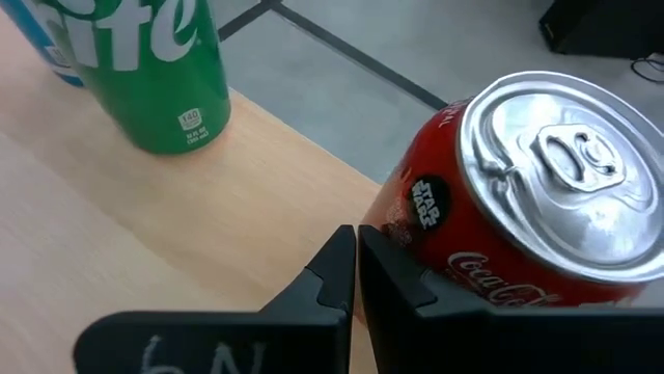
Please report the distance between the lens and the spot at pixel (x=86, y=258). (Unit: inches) Its depth is about 6.5 inches.
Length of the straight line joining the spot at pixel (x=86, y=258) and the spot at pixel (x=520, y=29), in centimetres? Approximately 224.1 centimetres.
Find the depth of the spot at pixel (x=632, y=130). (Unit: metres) 0.090 metres from the camera.
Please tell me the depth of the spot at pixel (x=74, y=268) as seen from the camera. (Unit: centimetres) It's roughly 16.3 centimetres from the lens.
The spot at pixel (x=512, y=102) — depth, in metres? 0.087 metres.
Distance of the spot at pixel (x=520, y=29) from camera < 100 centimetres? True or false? false
